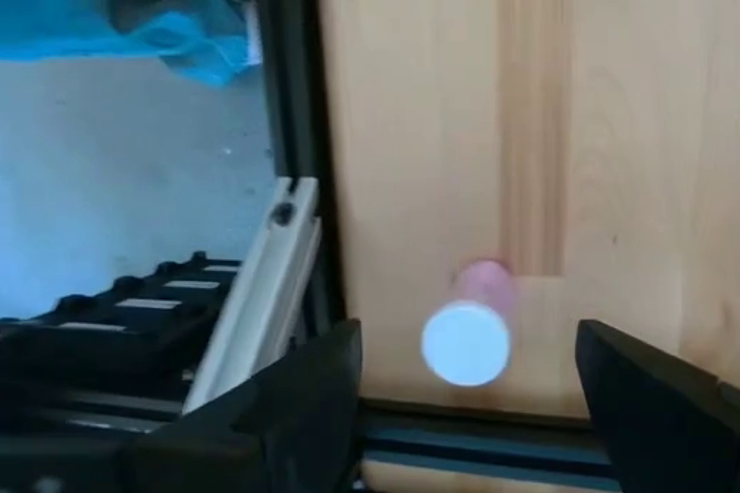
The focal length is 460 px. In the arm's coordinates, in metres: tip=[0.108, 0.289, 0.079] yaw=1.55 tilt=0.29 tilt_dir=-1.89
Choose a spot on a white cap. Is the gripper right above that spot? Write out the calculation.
White cap: pixel (465, 334)
Where the gripper would land: (519, 243)
Error right in the image: about -0.008 m
Error up in the image: about -0.012 m
Image right, in the arm's axes = (cos(yaw), sin(yaw)) = (cos(1.55), sin(1.55)) = (0.021, 1.000)
Image up, in the arm's axes = (-sin(yaw), cos(yaw)) = (-1.000, 0.021)
Move = error right * image right + error up * image up = -0.008 * (0.021, 1.000) + (-0.012) * (-1.000, 0.021) = (0.012, -0.008) m
New position = tip + move = (0.108, 0.289) + (0.012, -0.008) = (0.120, 0.281) m
Distance to move = sqrt(0.012^2 + (-0.008)^2) = 0.014 m
Lined up (within 0.02 m)? 0.014 < 0.02, so yes
